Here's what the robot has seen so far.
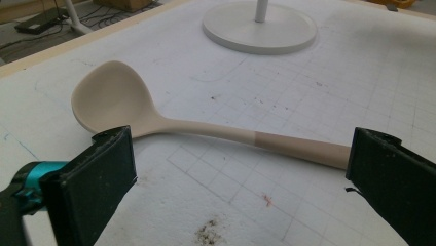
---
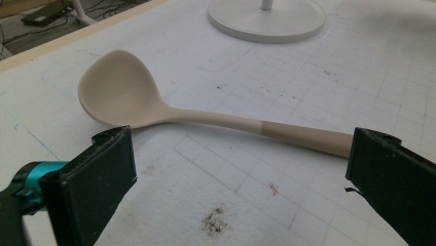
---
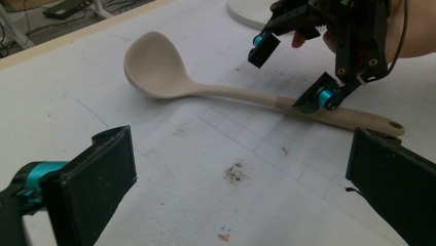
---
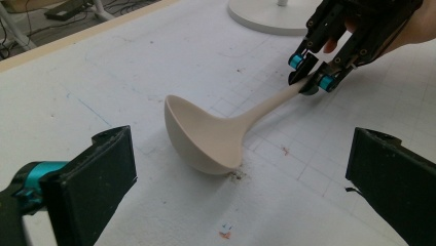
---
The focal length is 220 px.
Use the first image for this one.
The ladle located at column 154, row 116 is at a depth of 236 mm.
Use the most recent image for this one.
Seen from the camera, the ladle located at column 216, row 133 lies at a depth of 214 mm.
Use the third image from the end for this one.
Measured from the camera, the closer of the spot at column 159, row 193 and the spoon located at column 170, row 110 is the spot at column 159, row 193.
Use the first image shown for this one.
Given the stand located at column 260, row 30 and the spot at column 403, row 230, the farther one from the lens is the stand located at column 260, row 30.
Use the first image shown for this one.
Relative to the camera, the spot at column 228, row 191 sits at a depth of 190 mm.
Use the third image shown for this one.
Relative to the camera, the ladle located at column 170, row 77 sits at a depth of 275 mm.
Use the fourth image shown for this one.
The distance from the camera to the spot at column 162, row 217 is 177 mm.
